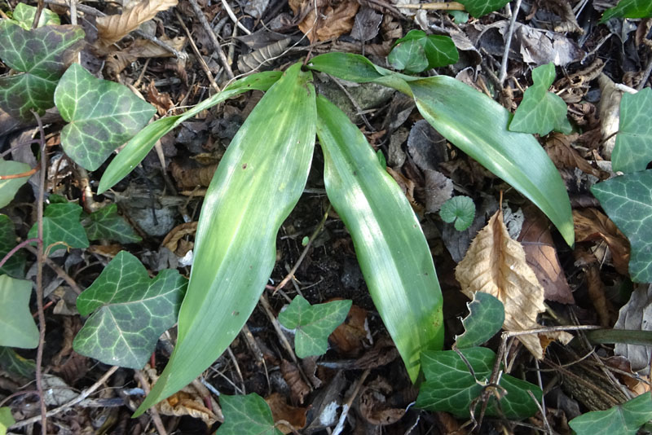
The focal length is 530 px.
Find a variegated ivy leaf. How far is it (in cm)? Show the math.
Position in the image: (127, 312)
Edges: (90, 357), (165, 269)
Apparent size = √((165 − 90)² + (357 − 269)²) = 116 px
Physical size ≈ 5.1 cm
Depth = focal length × physical size ÷ apparent size = 530 × 5.1 ÷ 116 = 23.3 cm
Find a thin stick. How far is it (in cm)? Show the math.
Position in the image: (70, 402)
Edges: (7, 428), (119, 367)
Apparent size = √((119 − 7)² + (428 − 367)²) = 128 px
Physical size ≈ 6.1 cm
Depth = focal length × physical size ÷ apparent size = 530 × 6.1 ÷ 128 = 25.3 cm
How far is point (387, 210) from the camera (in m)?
0.24
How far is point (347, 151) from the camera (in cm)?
24.7
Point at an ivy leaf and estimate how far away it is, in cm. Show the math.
Position in the image: (468, 388)
Edges: (424, 373), (539, 401)
Apparent size = √((539 − 424)² + (401 − 373)²) = 118 px
Physical size ≈ 5.2 cm
Depth = focal length × physical size ÷ apparent size = 530 × 5.2 ÷ 118 = 23.4 cm
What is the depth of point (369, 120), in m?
0.29
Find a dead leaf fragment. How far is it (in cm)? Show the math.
Position in the image: (504, 280)
Edges: (479, 233), (543, 357)
Apparent size = √((543 − 479)² + (357 − 233)²) = 140 px
Physical size ≈ 6.6 cm
Depth = focal length × physical size ÷ apparent size = 530 × 6.6 ÷ 140 = 25.0 cm
